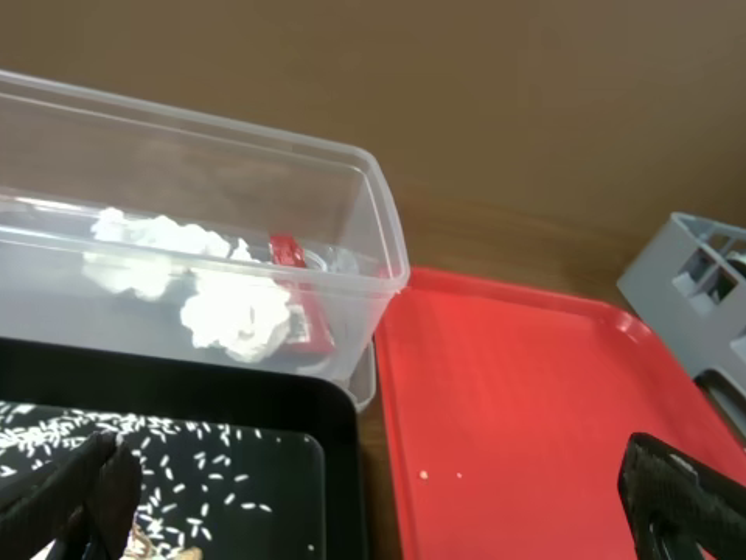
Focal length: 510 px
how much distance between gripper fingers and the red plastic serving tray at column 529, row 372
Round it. About 35cm straight-line.
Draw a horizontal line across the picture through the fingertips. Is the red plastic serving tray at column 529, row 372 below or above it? The red plastic serving tray at column 529, row 372 appears above the fingertips in the picture.
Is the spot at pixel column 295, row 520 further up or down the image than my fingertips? The spot at pixel column 295, row 520 is further down in the image.
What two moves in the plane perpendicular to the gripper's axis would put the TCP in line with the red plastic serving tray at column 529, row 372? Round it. It's 12cm to the right and 18cm down in the gripper's frame.
